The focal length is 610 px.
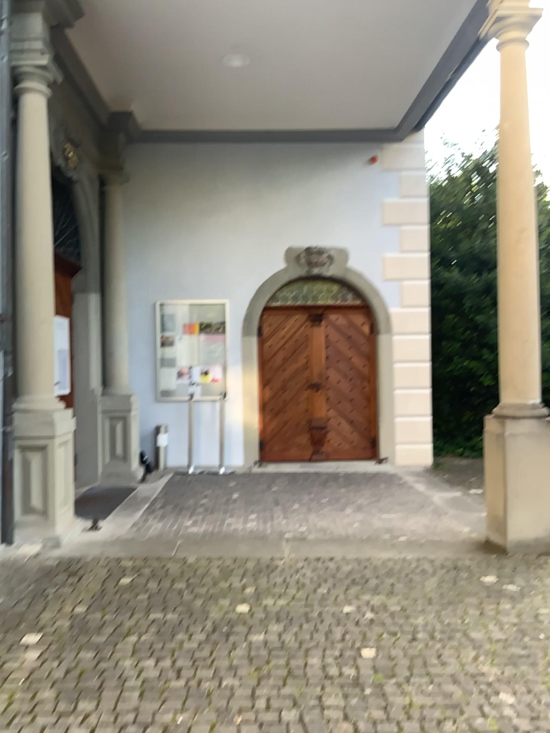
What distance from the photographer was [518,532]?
423cm

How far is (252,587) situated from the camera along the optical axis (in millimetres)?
3934

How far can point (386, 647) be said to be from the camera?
3.08m

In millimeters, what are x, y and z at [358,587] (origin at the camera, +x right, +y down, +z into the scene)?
(545, 1478, 3961)

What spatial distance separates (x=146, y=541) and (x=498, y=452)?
8.95 feet

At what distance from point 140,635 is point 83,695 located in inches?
24.0

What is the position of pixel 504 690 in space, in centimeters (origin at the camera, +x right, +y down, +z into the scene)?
(101, 145, 268)

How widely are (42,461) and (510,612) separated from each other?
11.0 ft

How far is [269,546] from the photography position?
4.78m

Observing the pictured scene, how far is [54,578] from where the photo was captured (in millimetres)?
4004

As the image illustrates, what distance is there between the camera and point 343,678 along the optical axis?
2752 mm

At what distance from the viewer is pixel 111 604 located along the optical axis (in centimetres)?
360

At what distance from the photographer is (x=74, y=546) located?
179 inches

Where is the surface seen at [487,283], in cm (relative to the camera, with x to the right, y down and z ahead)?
(163, -57, 468)

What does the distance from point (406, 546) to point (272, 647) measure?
201 cm

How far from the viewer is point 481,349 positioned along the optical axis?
187 inches
